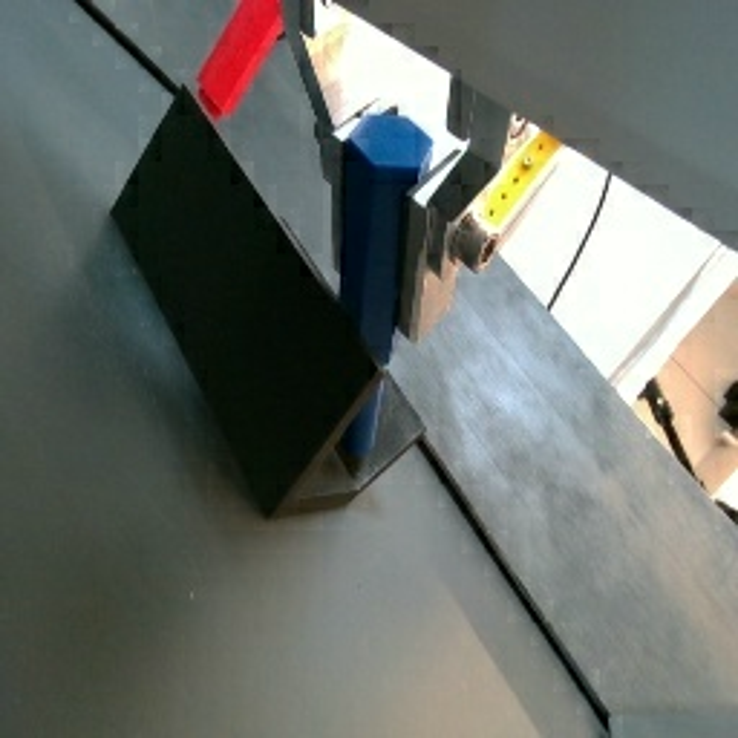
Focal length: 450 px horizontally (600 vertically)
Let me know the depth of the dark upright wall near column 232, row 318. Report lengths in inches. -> 5.9 inches
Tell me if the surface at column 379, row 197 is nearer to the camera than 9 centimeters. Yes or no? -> no
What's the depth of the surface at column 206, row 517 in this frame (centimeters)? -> 11.6 centimeters
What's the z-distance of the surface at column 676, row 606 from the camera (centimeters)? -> 33.3 centimeters
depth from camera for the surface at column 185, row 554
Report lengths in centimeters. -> 10.3 centimeters
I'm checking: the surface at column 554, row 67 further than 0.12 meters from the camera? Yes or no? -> no
